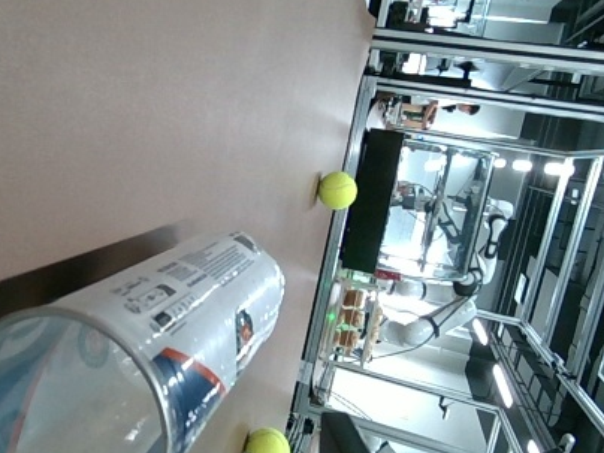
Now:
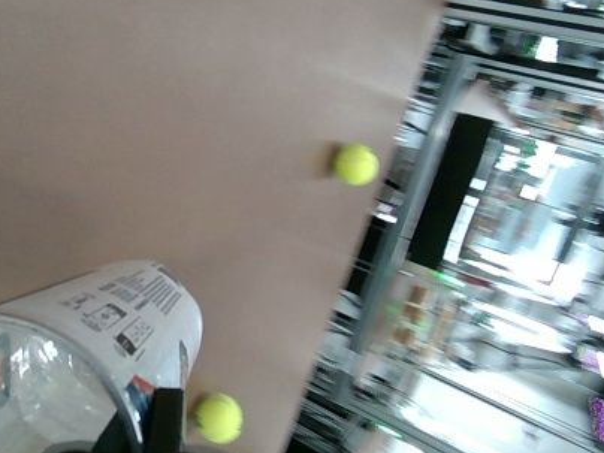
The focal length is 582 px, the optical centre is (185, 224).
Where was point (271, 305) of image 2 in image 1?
[283, 333]
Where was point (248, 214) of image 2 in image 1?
[282, 253]
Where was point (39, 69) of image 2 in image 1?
[215, 154]
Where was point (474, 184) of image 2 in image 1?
[391, 190]
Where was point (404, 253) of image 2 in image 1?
[338, 262]
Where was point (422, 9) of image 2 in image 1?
[361, 44]
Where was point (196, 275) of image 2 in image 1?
hidden
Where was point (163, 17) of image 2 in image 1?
[266, 87]
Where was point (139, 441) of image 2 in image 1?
on the gripper
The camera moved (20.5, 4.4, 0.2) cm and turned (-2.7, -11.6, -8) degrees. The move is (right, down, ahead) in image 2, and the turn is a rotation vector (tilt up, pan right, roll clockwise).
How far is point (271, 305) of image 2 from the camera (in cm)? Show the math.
Match in image 1: (283, 333)
Lens distortion: small
Without the rotation = (283, 333) rotated by (2.7, 11.6, 8) degrees = (393, 332)
Shift in x = 393 - 271 = 122 px
Pixels from centre = 393 - 185 = 208 px
Depth = (focal length * move right - pixels from centre * move ahead) / shift = (582 * 20.5 - 208 * 0.2) / 122 = (11931 - 41.6) / 122 = 11889.4 / 122 = 97.5 cm
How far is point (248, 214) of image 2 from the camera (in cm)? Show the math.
Match in image 1: (282, 253)
Lens distortion: small
Without the rotation = (282, 253) rotated by (2.7, 11.6, 8) degrees = (405, 249)
Shift in x = 405 - 248 = 157 px
Pixels from centre = 405 - 185 = 220 px
Depth = (focal length * move right - pixels from centre * move ahead) / shift = (582 * 20.5 - 220 * 0.2) / 157 = (11931 - 44) / 157 = 11887 / 157 = 75.7 cm
